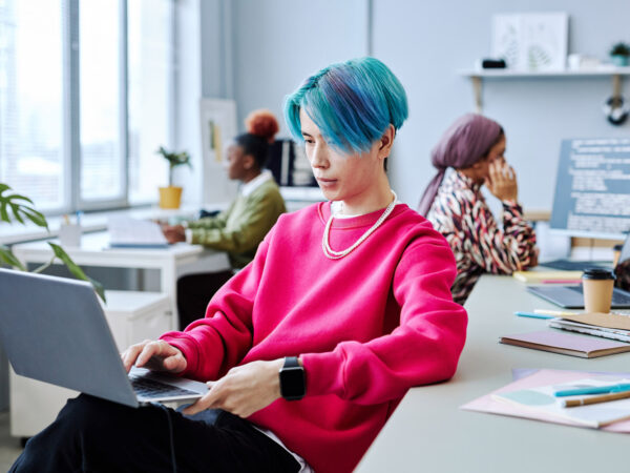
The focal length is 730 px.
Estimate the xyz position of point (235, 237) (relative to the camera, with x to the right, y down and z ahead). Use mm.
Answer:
(-352, 2, 3256)

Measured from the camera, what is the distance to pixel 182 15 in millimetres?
4707

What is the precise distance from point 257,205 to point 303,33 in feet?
7.13

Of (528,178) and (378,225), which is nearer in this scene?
(378,225)

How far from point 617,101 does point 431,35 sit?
4.14 ft

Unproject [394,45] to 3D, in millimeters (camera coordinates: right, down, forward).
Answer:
(534, -1284, 4934)

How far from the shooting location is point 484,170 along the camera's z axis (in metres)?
2.28

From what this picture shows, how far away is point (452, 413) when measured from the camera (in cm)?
92

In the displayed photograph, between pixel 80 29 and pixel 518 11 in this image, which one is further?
pixel 518 11

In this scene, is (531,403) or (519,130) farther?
(519,130)

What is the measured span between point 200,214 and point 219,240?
2.23ft

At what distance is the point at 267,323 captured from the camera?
1.25 meters

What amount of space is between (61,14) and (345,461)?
293 centimetres

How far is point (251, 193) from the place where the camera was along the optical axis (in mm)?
3455

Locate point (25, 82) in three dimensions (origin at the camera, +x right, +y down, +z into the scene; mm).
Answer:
(-1251, -665, 3168)

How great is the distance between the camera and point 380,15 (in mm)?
4941

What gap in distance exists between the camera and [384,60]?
4992 millimetres

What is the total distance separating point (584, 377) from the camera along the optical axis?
1.05m

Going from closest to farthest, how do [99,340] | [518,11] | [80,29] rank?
1. [99,340]
2. [80,29]
3. [518,11]

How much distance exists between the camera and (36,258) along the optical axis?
109 inches

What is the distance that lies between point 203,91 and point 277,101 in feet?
1.96

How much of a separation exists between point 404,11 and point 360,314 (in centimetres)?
413

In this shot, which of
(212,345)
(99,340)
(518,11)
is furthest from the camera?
(518,11)
